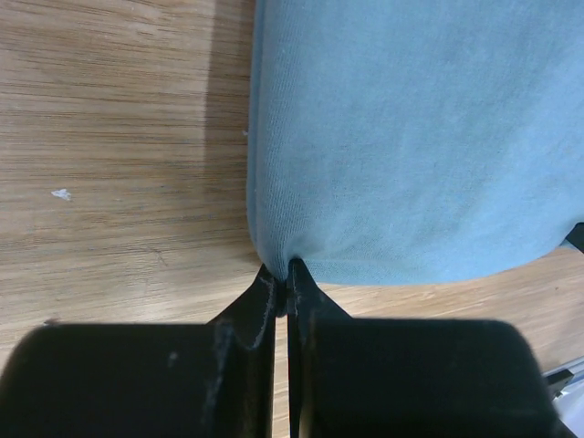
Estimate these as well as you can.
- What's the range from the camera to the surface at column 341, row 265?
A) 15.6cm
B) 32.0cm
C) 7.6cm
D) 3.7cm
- A
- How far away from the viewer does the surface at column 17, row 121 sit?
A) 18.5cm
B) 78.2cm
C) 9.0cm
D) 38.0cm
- C
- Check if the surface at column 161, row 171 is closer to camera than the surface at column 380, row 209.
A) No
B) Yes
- B
